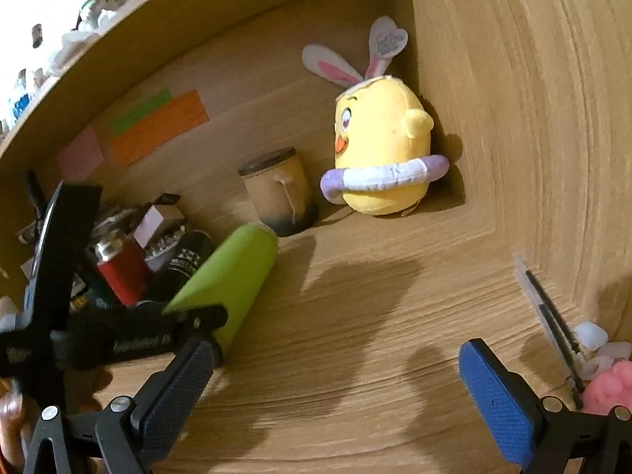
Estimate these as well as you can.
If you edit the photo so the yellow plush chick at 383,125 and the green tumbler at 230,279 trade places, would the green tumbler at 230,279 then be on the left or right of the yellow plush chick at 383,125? right
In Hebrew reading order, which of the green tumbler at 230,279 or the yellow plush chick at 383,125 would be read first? the yellow plush chick
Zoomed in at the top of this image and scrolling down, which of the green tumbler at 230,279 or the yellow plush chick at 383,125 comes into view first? the yellow plush chick
